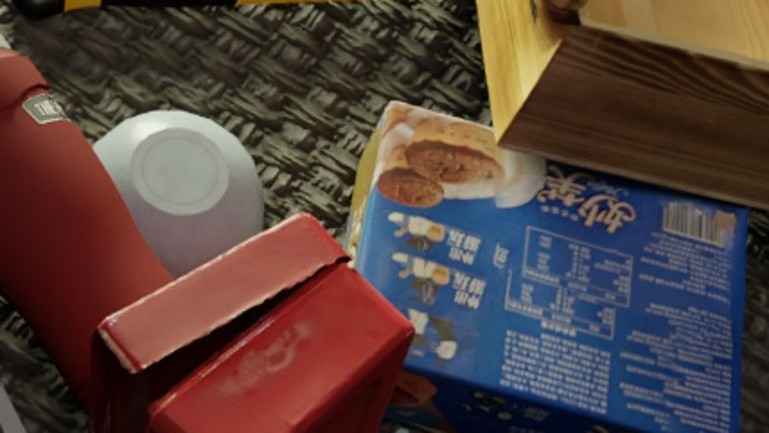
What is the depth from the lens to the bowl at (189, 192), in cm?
88.6
